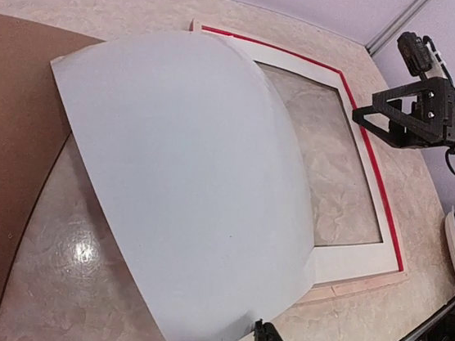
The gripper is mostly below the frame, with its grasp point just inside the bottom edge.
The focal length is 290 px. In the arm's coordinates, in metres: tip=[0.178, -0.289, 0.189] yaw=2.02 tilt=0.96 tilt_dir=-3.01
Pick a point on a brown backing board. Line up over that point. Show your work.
Brown backing board: pixel (15, 127)
Where the gripper would land: (149, 323)
Offset right in the image ≈ -0.174 m
Offset up in the image ≈ 0.186 m
Image right, in the arm's axes = (cos(yaw), sin(yaw)) = (cos(2.02), sin(2.02)) = (-0.434, 0.901)
Image up, in the arm's axes = (-sin(yaw), cos(yaw)) = (-0.901, -0.434)
Move = offset right * image right + offset up * image up = -0.174 * (-0.434, 0.901) + 0.186 * (-0.901, -0.434) = (-0.092, -0.237) m
Target = tip + move = (0.178, -0.289) + (-0.092, -0.237) = (0.086, -0.526) m
Length of the move = sqrt((-0.092)^2 + (-0.237)^2) = 0.254 m
Lined up already (within 0.02 m)? 0.254 >= 0.02, so no
